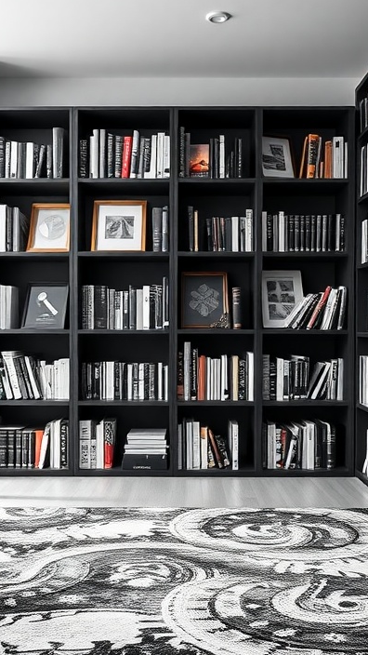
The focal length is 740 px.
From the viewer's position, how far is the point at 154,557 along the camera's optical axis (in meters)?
2.98

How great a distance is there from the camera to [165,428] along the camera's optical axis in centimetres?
502

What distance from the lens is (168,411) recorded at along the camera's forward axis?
5.10 m

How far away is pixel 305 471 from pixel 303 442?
0.19m

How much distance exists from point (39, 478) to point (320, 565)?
2.34m

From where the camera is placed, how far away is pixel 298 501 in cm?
403

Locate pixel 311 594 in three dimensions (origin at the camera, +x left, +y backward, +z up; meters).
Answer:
(-0.45, -2.58, -0.95)

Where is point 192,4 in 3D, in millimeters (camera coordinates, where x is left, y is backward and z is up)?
(-46, -3898, 1674)

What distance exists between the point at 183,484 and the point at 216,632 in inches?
89.3

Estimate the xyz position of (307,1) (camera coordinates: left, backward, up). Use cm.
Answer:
(-64, -388, 168)

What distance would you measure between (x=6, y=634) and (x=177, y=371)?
105 inches

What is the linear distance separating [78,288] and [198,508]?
1705 mm

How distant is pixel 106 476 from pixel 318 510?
1.51 metres

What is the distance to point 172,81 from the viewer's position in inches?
200

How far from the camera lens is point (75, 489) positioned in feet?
14.2

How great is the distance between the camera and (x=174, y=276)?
476 cm

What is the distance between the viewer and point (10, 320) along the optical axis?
191 inches

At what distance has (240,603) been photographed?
2487 mm
